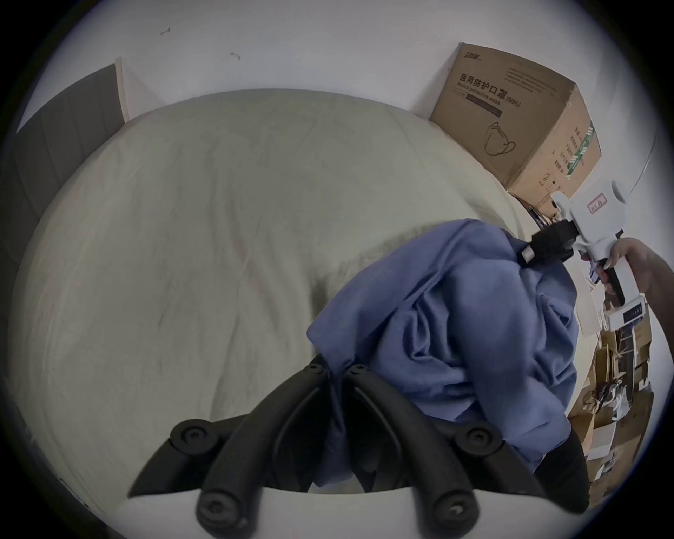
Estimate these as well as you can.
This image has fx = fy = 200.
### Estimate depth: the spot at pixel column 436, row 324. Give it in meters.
0.140 meters

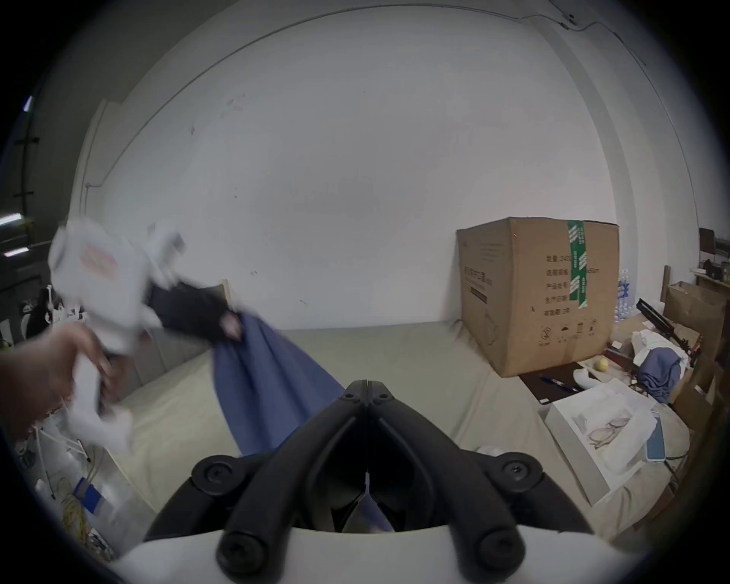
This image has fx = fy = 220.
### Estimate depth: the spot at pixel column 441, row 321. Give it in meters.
1.148 meters

